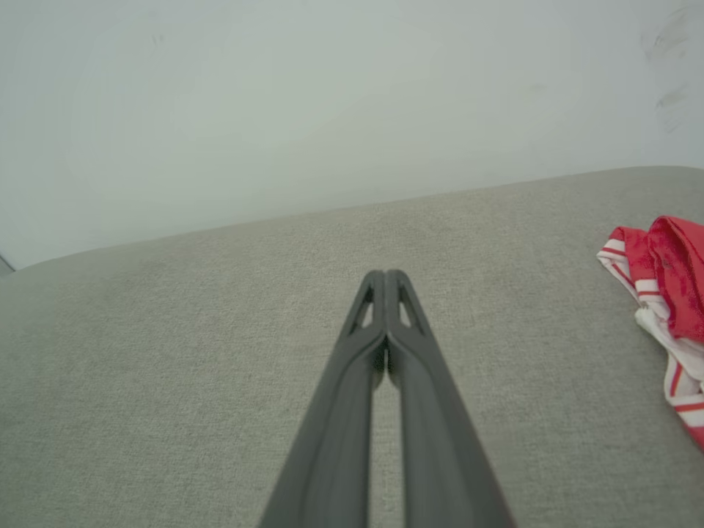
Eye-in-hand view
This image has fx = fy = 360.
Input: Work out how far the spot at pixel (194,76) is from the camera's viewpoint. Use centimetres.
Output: Around 57.7 cm.
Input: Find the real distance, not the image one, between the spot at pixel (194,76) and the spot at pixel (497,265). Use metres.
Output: About 0.550 m.
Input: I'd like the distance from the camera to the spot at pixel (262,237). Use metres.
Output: It's about 0.465 m away.
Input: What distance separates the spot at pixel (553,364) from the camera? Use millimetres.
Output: Close to 221 mm.
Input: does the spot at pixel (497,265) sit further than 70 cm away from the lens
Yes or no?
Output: No.
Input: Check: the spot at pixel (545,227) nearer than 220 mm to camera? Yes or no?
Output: No.
